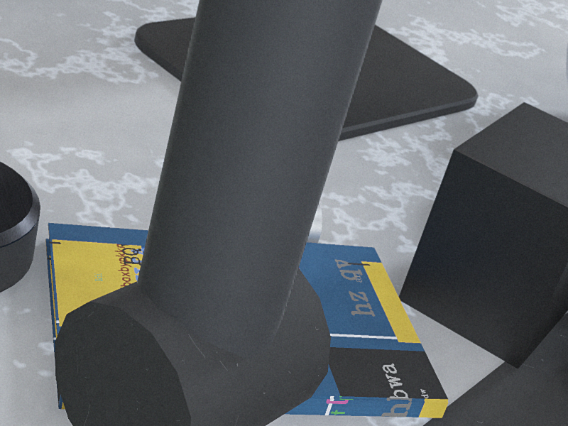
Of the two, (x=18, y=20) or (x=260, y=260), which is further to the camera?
(x=18, y=20)

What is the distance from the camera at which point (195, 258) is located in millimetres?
306

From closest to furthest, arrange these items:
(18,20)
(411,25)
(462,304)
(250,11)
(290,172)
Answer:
(250,11), (290,172), (462,304), (18,20), (411,25)

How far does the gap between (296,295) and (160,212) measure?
0.06 metres

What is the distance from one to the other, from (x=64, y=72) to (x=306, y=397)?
40.0cm

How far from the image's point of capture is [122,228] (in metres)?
0.55

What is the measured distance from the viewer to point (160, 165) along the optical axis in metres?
0.64

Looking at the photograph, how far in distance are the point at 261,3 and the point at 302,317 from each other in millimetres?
117

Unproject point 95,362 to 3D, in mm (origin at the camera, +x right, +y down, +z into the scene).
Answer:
(-57, 45, 331)

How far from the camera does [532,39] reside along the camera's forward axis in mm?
977

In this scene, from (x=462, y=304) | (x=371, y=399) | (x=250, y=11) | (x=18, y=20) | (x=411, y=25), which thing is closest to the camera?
(x=250, y=11)

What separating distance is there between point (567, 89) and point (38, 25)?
0.42 meters

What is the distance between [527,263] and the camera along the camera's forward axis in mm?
528

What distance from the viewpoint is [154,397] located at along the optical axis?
0.32 metres

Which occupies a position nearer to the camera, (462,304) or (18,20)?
(462,304)

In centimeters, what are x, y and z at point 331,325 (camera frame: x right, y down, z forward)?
(2.3, 5.4, 52.6)

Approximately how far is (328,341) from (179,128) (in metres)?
0.10

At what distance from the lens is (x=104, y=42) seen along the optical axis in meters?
0.76

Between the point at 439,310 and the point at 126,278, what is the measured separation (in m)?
0.16

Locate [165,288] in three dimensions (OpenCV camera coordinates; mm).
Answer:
(-34, 22, 315)

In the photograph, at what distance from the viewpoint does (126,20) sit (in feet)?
2.61

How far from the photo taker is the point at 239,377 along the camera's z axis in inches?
12.76
